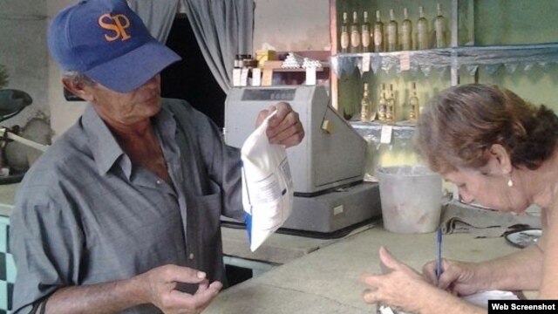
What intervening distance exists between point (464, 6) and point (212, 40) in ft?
7.17

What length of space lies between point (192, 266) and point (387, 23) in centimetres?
318

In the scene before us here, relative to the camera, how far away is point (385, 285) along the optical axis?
1296mm

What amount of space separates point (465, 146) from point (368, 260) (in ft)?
2.33

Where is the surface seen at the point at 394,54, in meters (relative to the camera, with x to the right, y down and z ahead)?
(0.81, -0.71, 3.98)

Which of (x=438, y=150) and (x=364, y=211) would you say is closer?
(x=438, y=150)

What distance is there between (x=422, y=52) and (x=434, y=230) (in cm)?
196

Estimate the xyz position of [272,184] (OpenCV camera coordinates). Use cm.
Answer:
(-2, 8, 157)

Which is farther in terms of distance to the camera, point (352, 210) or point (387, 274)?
point (352, 210)

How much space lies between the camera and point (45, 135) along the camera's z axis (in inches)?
263

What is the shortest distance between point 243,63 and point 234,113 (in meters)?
2.49

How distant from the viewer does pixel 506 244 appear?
199 centimetres

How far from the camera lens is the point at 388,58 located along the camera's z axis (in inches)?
159

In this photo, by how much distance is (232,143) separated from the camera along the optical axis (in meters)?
2.39

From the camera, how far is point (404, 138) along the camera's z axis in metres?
4.14

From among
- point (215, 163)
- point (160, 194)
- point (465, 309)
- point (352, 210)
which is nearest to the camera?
point (465, 309)

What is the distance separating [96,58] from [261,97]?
1.03 metres

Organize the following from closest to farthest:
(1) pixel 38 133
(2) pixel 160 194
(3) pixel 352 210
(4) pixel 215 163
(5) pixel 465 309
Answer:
(5) pixel 465 309
(2) pixel 160 194
(4) pixel 215 163
(3) pixel 352 210
(1) pixel 38 133

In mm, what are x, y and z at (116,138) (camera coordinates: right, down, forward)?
(-421, -49, 1479)

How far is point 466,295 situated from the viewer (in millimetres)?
1475

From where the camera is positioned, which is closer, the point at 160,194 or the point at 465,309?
the point at 465,309

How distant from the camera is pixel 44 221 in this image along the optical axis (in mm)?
1299

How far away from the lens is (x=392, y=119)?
13.8 ft
